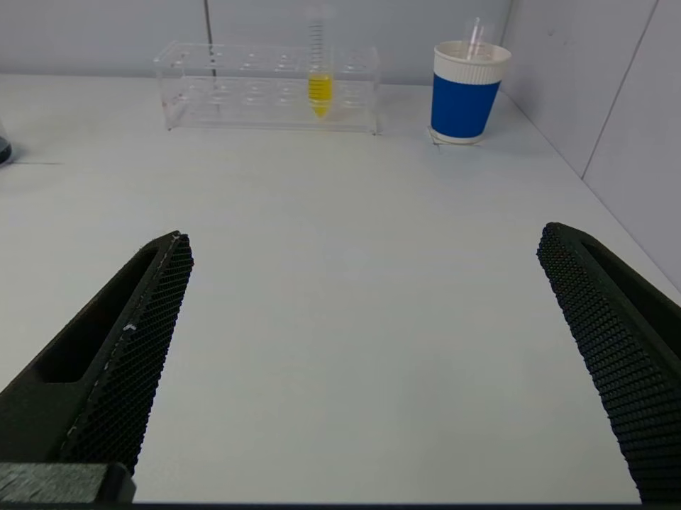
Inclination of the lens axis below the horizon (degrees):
38°
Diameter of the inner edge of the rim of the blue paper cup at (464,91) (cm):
6.5 centimeters
